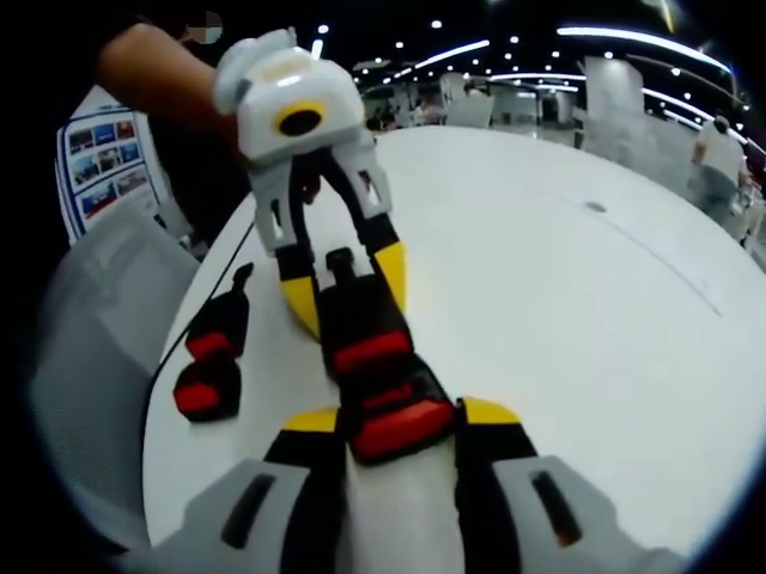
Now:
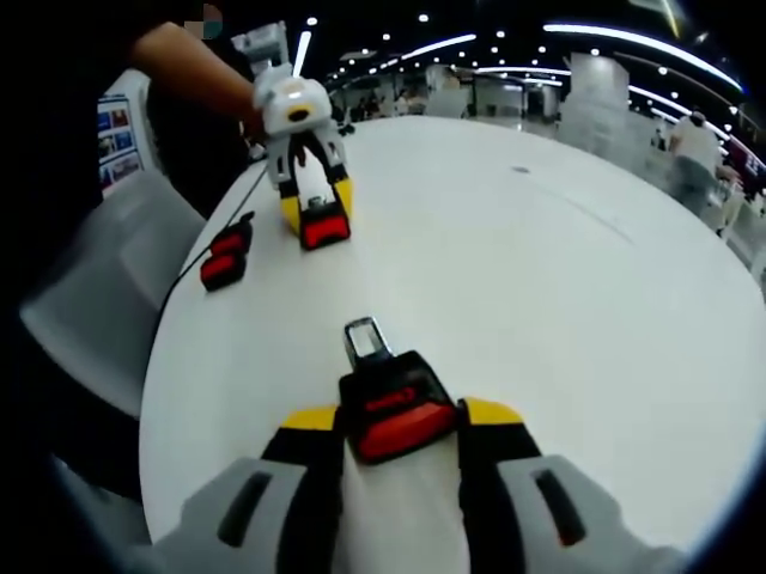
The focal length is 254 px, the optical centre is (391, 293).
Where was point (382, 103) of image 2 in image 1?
[397, 113]
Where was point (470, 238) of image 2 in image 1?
[586, 351]
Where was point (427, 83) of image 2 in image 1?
[442, 92]
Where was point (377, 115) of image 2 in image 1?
[393, 126]
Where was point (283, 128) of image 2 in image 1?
[273, 146]
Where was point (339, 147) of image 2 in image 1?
[378, 179]
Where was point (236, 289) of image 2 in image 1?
[231, 430]
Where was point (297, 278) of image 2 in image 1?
hidden
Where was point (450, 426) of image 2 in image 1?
on the gripper
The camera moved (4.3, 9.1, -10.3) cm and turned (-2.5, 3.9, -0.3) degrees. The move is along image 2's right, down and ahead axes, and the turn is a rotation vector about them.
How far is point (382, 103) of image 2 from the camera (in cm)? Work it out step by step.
Match in image 1: (397, 113)
Lens distortion: too large to triangulate
Estimated depth ≈ 473.0 cm
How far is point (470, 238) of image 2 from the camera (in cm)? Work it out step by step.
Match in image 1: (586, 351)
Lens distortion: too large to triangulate
Estimated depth ≈ 24.7 cm
